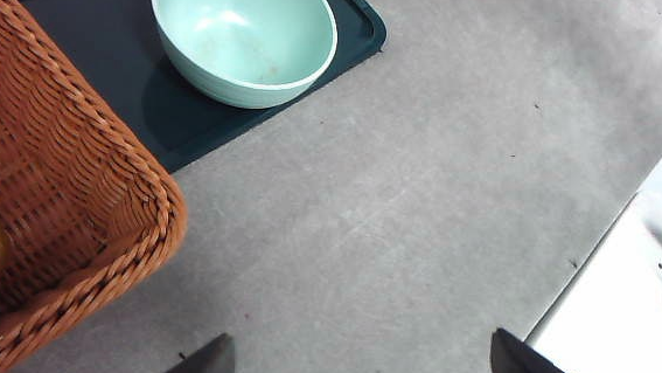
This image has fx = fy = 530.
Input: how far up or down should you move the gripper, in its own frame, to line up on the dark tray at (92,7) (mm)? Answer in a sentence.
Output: The gripper should go 79 mm up.
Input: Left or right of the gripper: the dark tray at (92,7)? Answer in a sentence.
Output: The answer is left.
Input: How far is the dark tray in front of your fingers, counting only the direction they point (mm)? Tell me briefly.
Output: About 293 mm along the axis.
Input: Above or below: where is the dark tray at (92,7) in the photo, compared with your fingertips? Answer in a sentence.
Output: In the photo, the dark tray at (92,7) is above the fingertips.
